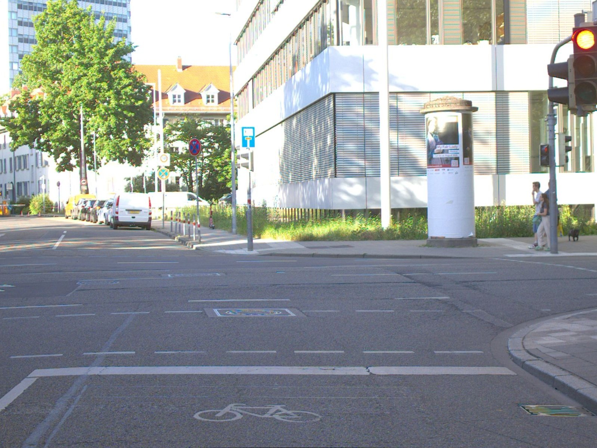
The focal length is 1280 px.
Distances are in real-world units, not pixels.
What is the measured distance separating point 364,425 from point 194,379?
8.08 ft

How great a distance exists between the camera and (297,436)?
8382mm

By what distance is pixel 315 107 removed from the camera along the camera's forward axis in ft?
180

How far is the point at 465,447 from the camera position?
8127 millimetres

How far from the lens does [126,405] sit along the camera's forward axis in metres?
9.56

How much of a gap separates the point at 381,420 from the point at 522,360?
3.79 meters

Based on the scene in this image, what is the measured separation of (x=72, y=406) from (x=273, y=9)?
66.1 meters

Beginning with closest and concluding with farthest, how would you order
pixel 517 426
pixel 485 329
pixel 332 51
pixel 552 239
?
pixel 517 426 → pixel 485 329 → pixel 552 239 → pixel 332 51

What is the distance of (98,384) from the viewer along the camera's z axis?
10.6 meters

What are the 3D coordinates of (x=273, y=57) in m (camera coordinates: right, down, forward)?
(-1.40, -9.27, 71.67)

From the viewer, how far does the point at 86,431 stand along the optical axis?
28.1 ft

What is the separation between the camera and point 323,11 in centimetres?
5240

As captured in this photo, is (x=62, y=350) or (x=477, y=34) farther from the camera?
(x=477, y=34)

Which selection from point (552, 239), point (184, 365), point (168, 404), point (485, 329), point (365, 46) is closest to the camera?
point (168, 404)

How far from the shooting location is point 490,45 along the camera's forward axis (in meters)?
47.5

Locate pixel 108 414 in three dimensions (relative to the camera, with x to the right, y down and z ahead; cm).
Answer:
(-136, 135, 913)

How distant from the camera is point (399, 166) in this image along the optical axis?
4325 centimetres

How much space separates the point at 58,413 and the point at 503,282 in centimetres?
1389

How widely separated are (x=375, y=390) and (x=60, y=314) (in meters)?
7.52

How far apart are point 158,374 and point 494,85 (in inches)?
1490

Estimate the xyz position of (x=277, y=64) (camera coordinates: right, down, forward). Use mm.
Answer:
(-1207, -8953, 72211)

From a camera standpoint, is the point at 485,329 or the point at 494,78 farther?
the point at 494,78
